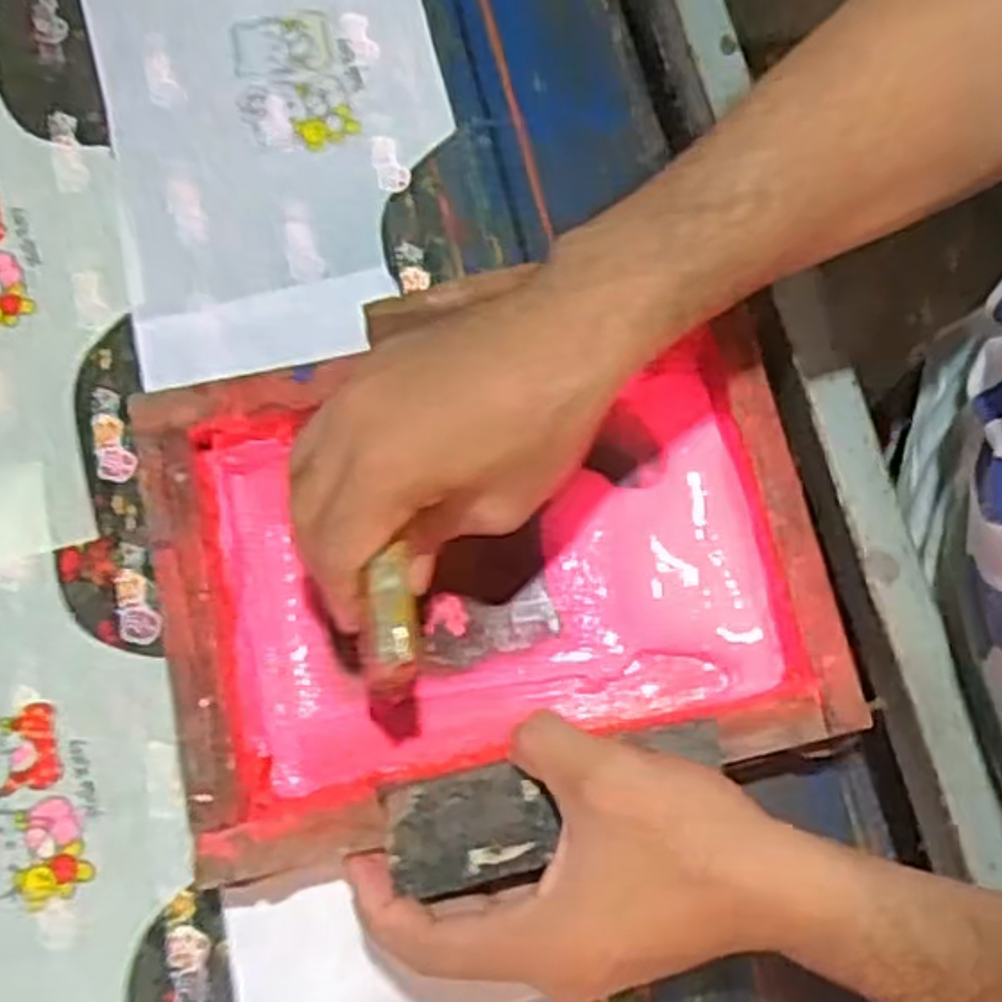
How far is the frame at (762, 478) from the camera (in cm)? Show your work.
Opposite edges: (165, 632), (802, 482)
Actual size: about 27.7 cm
Size in pixels = sqrt((802 - 165)^2 + (632 - 482)^2) = 654 px
Focal length: about 1060 px
Depth = focal length * actual size / size in pixels = 1060 * 27.7 / 654 = 44.9 cm
